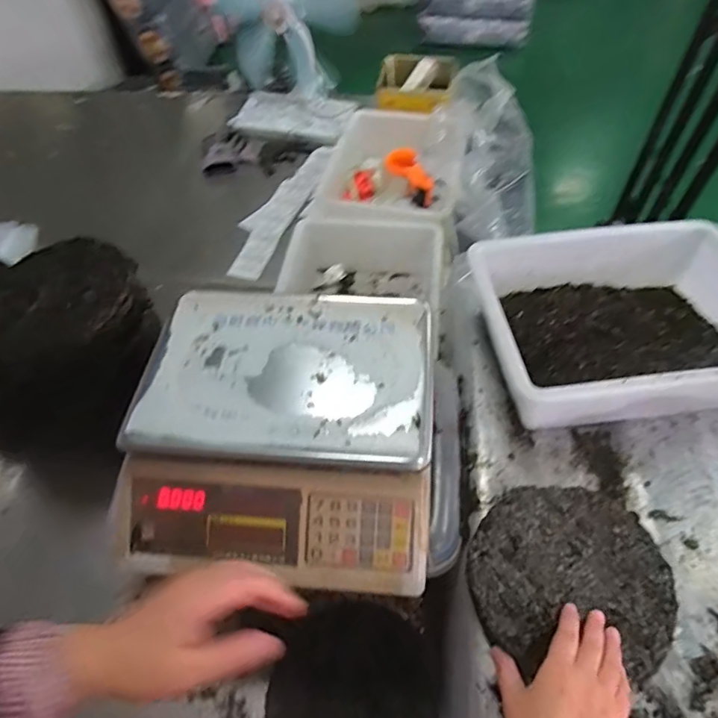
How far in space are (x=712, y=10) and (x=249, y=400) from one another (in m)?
1.54

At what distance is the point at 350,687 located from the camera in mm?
653

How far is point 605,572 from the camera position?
0.56 m

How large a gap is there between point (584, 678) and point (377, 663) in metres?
0.28

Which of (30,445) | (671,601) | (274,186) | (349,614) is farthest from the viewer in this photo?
(274,186)

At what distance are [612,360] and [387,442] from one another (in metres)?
0.35

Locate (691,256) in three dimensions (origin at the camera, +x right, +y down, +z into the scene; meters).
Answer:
(0.485, -0.150, 0.790)

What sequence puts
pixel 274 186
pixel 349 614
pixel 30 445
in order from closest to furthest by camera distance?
pixel 349 614 < pixel 30 445 < pixel 274 186

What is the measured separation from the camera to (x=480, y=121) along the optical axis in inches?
56.12

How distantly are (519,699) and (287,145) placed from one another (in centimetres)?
128.3

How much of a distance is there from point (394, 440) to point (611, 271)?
476 millimetres

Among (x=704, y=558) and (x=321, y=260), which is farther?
(x=321, y=260)

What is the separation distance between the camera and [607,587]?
0.56 meters

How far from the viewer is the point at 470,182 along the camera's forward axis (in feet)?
3.44

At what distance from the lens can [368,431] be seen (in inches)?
21.67

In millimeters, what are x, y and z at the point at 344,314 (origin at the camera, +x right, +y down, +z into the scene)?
(-18, -54, 656)

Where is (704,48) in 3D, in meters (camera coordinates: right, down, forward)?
(0.824, -0.740, 1.291)

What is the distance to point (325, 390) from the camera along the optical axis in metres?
0.59

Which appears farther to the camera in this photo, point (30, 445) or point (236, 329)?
point (30, 445)

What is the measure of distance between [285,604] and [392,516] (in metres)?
0.16

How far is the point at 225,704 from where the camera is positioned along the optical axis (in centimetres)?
65.1

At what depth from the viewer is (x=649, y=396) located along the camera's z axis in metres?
0.63

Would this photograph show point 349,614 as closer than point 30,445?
Yes
